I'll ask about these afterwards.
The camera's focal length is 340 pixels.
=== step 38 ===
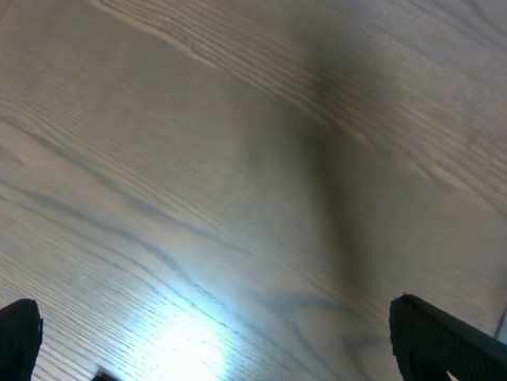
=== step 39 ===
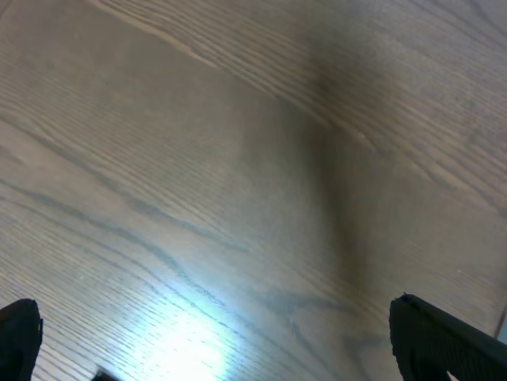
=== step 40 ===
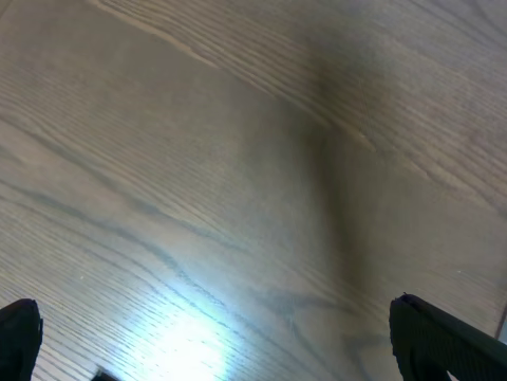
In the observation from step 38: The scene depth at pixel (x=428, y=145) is 44.0 centimeters.
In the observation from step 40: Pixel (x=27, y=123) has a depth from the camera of 41.3 centimeters.
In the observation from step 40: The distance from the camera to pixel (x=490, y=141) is 45.2 centimeters.
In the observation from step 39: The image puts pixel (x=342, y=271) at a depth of 41.5 centimeters.
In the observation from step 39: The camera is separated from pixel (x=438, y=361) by 7.8 centimeters.
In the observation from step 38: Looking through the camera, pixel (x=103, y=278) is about 39.6 centimeters away.
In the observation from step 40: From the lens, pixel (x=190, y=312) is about 39.6 centimeters away.
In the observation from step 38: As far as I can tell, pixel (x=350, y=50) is 45.4 centimeters from the camera.
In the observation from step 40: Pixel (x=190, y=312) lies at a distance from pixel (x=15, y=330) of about 33.4 centimeters.
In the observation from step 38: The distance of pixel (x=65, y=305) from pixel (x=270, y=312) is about 24.2 centimeters.
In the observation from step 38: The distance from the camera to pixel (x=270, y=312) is 40.2 centimeters.
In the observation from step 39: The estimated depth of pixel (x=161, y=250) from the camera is 40.3 centimeters.
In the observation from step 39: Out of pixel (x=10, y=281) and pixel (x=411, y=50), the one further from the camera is pixel (x=411, y=50).
